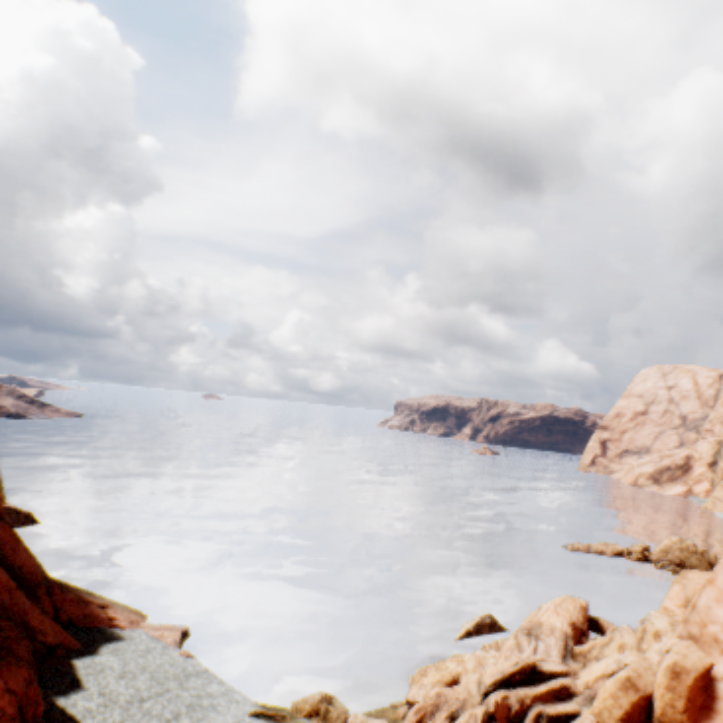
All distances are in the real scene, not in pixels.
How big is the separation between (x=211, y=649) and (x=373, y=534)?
28716 millimetres

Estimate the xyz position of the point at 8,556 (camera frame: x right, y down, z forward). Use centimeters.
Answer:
(-1545, 867, 2879)

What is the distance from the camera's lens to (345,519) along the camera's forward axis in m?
64.1

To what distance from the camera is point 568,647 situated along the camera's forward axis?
2099cm

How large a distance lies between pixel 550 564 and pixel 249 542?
2531 centimetres

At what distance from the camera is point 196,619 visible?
1343 inches

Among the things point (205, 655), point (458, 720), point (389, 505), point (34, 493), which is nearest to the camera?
point (458, 720)

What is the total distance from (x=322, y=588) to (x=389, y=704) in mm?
15233

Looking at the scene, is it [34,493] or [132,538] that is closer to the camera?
[132,538]

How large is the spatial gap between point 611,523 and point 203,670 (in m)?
61.8

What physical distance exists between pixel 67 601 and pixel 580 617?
22.8 metres

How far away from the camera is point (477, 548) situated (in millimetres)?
56092

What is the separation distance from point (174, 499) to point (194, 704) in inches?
1766

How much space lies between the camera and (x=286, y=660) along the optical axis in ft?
97.9

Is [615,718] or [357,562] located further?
[357,562]

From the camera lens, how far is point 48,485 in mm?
67937

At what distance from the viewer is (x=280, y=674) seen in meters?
28.3

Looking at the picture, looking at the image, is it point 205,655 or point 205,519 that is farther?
point 205,519

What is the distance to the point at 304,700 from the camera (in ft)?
82.0

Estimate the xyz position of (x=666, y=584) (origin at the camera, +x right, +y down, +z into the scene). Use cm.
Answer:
(2482, 1810, 4928)

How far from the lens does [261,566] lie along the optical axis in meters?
44.9

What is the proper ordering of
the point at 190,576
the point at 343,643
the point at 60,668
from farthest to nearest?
the point at 190,576 > the point at 343,643 > the point at 60,668

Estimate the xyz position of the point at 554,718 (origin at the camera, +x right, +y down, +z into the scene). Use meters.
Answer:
(5.55, 10.20, 17.52)
